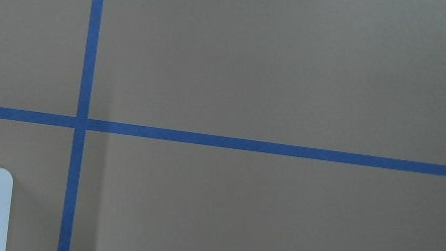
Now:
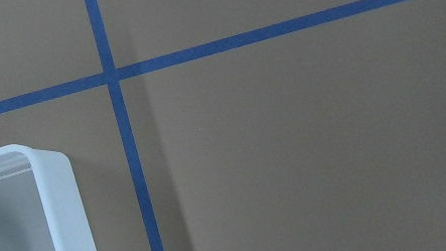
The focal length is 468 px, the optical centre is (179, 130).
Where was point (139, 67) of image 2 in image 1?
[108, 125]
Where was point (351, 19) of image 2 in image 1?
[296, 158]
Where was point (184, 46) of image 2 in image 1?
[153, 124]
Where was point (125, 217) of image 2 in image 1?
[41, 249]
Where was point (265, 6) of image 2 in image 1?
[232, 119]
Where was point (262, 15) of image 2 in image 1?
[227, 125]
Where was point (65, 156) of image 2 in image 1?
[11, 175]
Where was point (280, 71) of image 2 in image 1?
[223, 176]
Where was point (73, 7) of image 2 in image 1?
[74, 51]
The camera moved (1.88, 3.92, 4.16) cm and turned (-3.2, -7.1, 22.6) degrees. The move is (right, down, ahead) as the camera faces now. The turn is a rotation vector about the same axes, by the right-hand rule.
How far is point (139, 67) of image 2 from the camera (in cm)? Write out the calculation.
Same point in image 1: (108, 125)
Lens distortion: small
With the camera's turn undone = (108, 125) rotated by (3.2, 7.1, -22.6) degrees = (163, 116)
Parallax in y = 116 − 67 = 49 px
Pixels from centre = 116 − 130 = -14 px
Depth = (focal length × move down − pixels from centre × move ahead) / parallax = (468 × 3.92 − (-14) × 4.16) / 49 = (1834.56 − (-58.24)) / 49 = 1892.8 / 49 = 38.6 cm
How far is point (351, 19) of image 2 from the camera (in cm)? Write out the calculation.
Same point in image 1: (296, 158)
Lens distortion: small
With the camera's turn undone = (296, 158) rotated by (3.2, 7.1, -22.6) degrees = (355, 72)
Parallax in y = 72 − 19 = 53 px
Pixels from centre = 72 − 130 = -58 px
Depth = (focal length × move down − pixels from centre × move ahead) / parallax = (468 × 3.92 − (-58) × 4.16) / 53 = (1834.56 − (-241.28)) / 53 = 2075.84 / 53 = 39.2 cm
